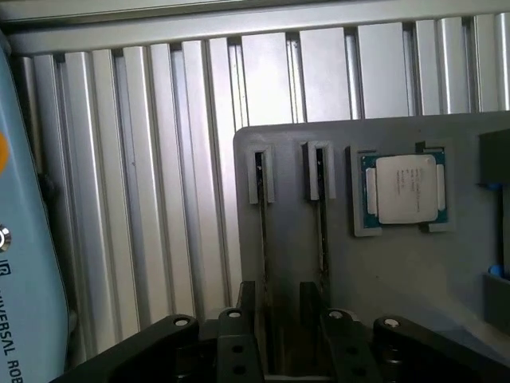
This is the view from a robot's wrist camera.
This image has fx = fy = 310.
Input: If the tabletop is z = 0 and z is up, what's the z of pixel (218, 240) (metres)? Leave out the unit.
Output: 0.000
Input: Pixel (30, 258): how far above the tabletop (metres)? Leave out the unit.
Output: 0.038
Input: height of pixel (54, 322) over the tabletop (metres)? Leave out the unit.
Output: 0.034
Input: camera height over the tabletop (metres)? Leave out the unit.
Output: 0.216
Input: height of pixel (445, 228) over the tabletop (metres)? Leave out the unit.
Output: 0.018
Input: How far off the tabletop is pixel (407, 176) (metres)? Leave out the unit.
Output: 0.022
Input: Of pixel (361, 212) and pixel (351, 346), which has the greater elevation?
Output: pixel (351, 346)
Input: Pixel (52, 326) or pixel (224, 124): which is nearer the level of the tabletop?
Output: pixel (224, 124)
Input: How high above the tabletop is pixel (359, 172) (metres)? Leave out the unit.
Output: 0.017
